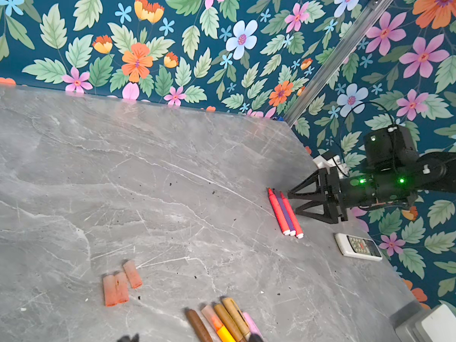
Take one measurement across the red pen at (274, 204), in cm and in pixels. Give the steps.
True size: about 11.7 cm
Edge pixels: (268, 188), (287, 235)
Apparent size = sqrt((287 - 268)^2 + (235 - 188)^2) = 51 px
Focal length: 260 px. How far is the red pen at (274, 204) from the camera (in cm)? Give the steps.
Depth = focal length * true size / apparent size = 260 * 11.7 / 51 = 59.6 cm
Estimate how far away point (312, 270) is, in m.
0.541
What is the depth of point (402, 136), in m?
0.451
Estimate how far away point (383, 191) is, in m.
0.461
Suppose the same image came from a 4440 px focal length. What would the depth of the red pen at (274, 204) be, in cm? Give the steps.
Depth = focal length * true size / apparent size = 4440 * 11.7 / 51 = 1018.6 cm
